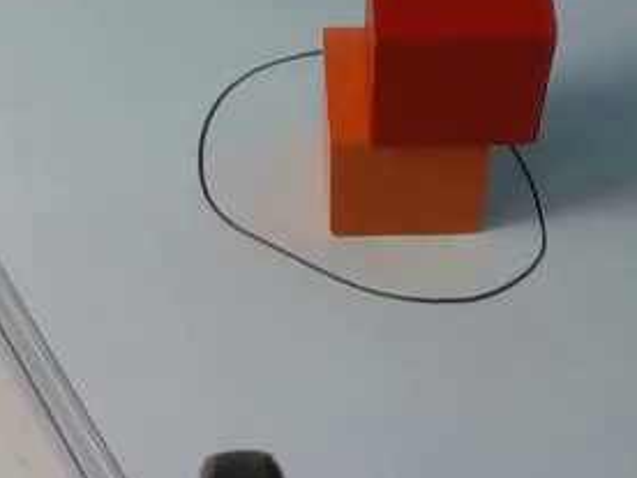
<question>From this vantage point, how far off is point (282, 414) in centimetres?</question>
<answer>about 43.1 centimetres</answer>
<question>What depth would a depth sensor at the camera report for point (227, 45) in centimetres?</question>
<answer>about 52.5 centimetres</answer>
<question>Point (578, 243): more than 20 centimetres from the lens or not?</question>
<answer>yes</answer>
